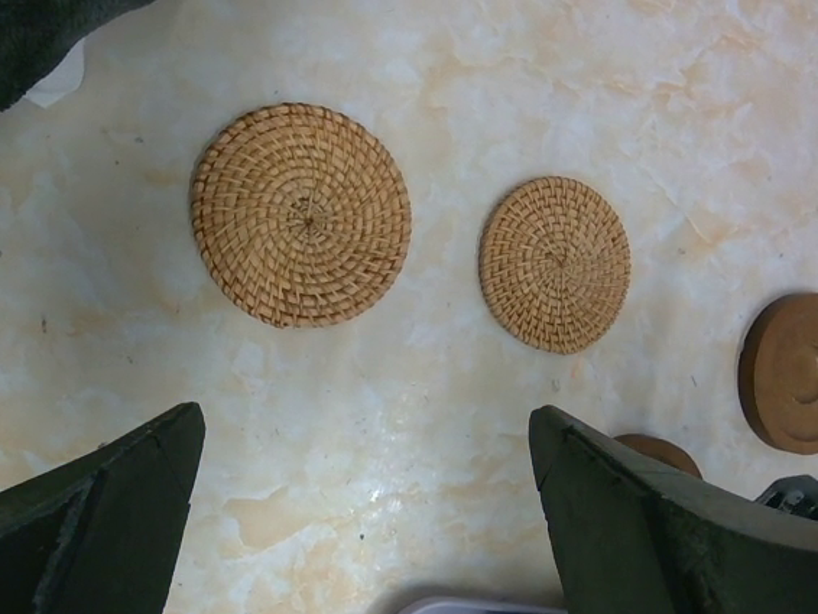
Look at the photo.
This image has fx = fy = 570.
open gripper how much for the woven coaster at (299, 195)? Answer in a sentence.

The real width of the woven coaster at (299, 195) is roughly 4.1 in.

